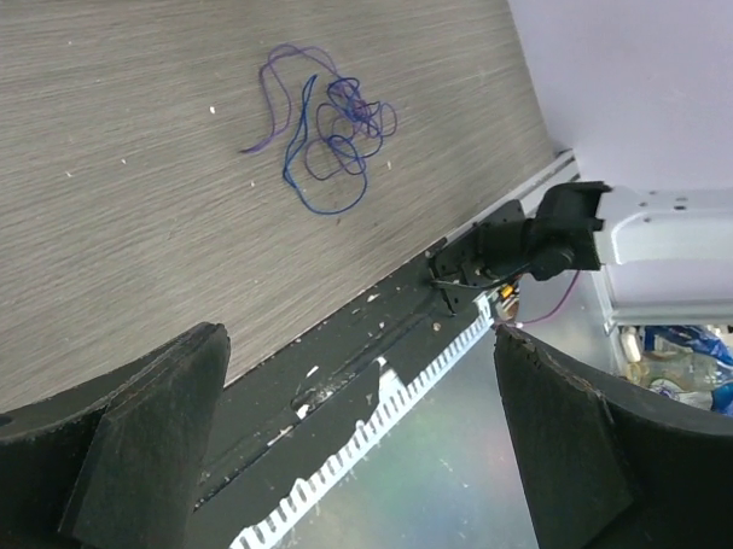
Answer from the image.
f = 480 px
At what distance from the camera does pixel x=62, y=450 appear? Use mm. Roughly 68 mm from the viewpoint.
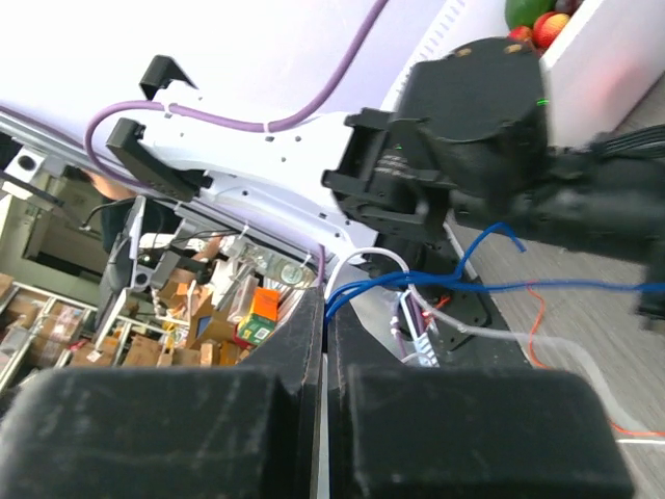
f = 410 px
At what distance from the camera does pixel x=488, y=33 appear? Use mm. Roughly 576 mm from the viewpoint.
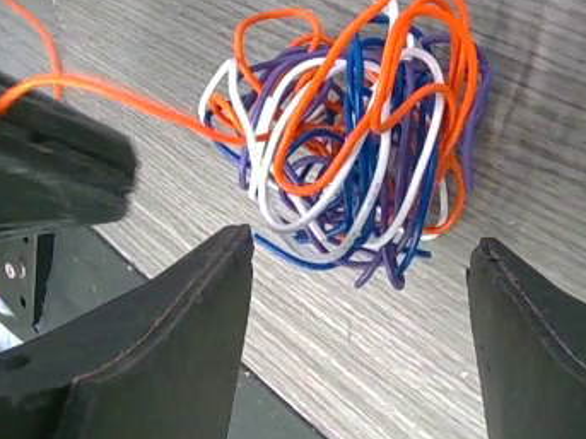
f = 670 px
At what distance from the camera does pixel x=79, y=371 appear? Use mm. Roughly 76 mm from the viewpoint.
